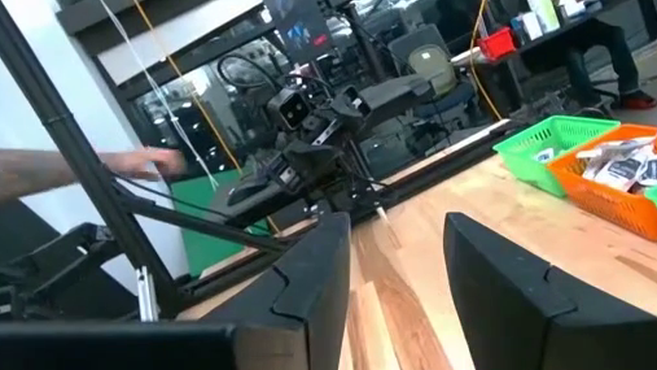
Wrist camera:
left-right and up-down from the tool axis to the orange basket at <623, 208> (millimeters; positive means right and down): (233, 128)
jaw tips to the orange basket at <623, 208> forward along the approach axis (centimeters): 25.4
